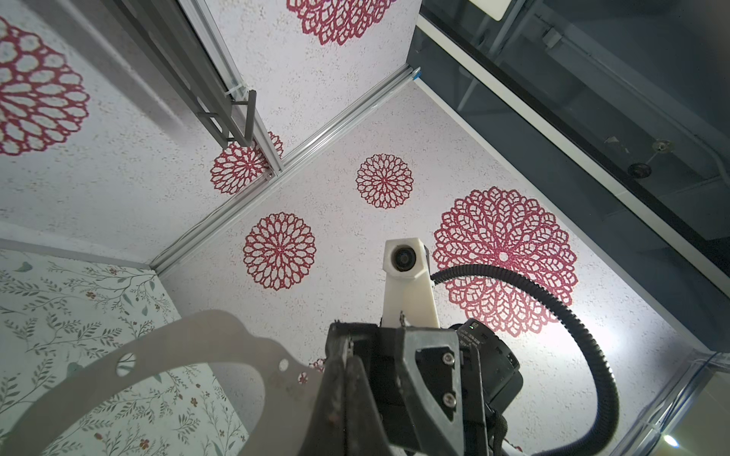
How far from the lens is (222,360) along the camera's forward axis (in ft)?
0.362

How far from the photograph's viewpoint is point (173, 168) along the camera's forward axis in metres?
0.534

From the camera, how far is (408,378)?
4.74 inches

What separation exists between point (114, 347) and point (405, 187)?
717 millimetres

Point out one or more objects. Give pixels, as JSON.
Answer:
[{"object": "grey scalloped keyring", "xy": [221, 336]}]

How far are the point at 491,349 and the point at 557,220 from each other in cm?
67.8

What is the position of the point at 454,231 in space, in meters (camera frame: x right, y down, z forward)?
(0.314, 0.016, 0.718)

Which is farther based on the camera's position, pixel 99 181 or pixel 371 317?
pixel 371 317

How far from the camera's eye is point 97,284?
0.472 meters

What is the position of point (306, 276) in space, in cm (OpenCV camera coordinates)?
(-10.1, 13.2, 70.9)

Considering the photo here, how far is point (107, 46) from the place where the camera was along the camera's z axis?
0.329m

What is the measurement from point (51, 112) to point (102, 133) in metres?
0.062

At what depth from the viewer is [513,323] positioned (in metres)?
0.654

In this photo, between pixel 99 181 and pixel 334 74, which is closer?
pixel 99 181

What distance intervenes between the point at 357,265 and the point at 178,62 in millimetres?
551

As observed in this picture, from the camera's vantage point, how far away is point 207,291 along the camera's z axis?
2.324 ft

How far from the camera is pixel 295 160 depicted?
0.767 metres

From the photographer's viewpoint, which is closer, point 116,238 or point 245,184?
point 116,238
